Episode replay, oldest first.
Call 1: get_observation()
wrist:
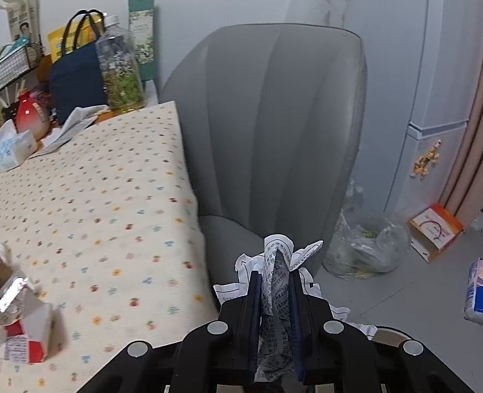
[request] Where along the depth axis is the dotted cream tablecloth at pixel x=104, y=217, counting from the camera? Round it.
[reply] roughly 26 centimeters
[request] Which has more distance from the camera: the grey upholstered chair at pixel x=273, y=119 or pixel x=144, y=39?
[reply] pixel x=144, y=39
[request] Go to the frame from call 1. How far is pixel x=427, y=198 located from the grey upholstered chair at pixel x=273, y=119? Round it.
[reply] roughly 96 centimeters
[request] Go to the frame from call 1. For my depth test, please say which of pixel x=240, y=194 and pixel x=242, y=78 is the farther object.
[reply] pixel x=240, y=194
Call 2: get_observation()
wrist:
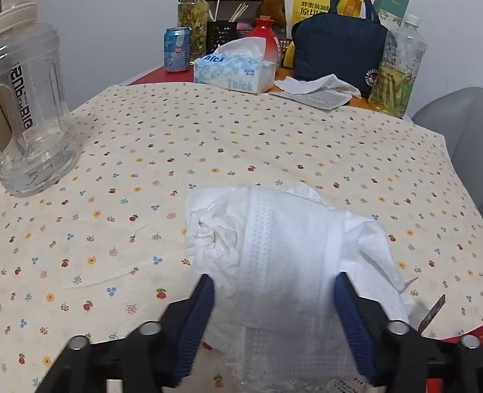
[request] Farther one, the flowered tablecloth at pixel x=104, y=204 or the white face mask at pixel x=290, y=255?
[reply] the flowered tablecloth
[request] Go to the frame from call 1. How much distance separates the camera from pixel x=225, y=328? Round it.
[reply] roughly 7 centimeters
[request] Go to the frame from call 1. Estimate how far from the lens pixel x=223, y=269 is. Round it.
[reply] roughly 54 centimeters
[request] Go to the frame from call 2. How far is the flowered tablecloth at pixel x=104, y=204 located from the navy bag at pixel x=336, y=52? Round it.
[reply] roughly 53 centimeters
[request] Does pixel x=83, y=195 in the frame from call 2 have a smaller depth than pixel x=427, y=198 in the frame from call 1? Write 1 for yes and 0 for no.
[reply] 1
